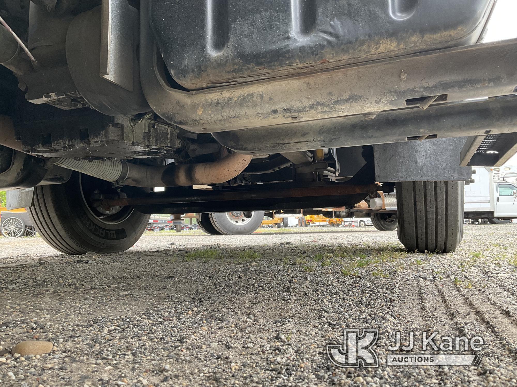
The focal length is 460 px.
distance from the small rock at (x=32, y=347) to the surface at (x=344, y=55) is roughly 44cm
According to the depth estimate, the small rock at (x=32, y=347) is 47cm from the camera.
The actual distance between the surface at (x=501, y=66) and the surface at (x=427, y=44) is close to 8cm.
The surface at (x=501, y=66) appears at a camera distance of 45cm.
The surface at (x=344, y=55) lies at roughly 45cm from the camera.
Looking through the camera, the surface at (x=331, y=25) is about 45cm away.
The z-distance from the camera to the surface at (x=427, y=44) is 44cm.
